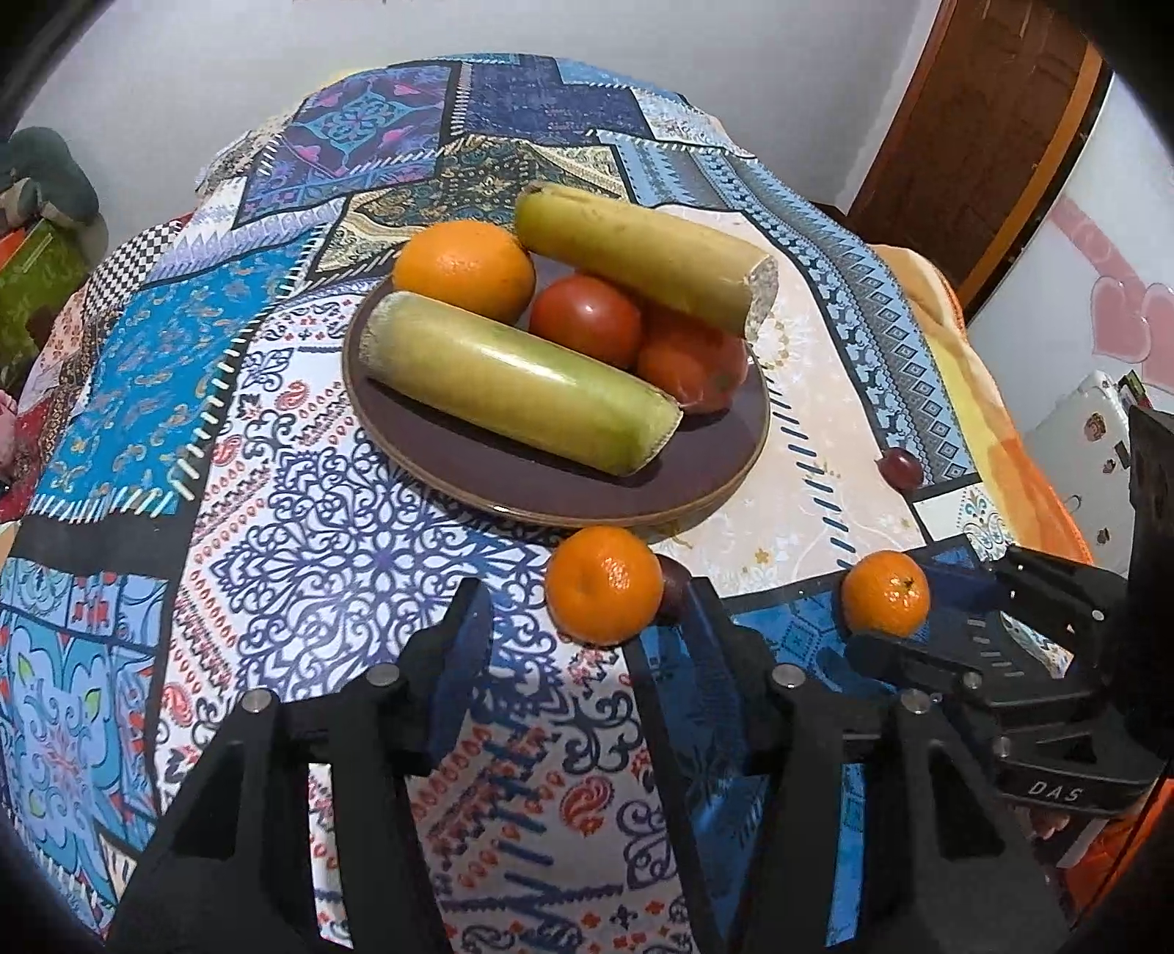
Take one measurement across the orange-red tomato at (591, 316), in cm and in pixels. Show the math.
Actual size ≈ 4.4 cm
Endpoints: (536, 295), (641, 336)
Apparent size = √((641 - 536)² + (336 - 295)²) = 113 px
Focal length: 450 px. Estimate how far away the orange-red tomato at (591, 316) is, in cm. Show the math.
Depth = focal length × actual size / apparent size = 450 × 4.4 / 113 = 17.5 cm
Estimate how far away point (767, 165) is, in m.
1.449
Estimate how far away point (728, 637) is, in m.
0.088
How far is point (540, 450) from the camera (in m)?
0.166
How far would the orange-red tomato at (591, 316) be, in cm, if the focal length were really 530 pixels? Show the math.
Depth = focal length × actual size / apparent size = 530 × 4.4 / 113 = 20.6 cm
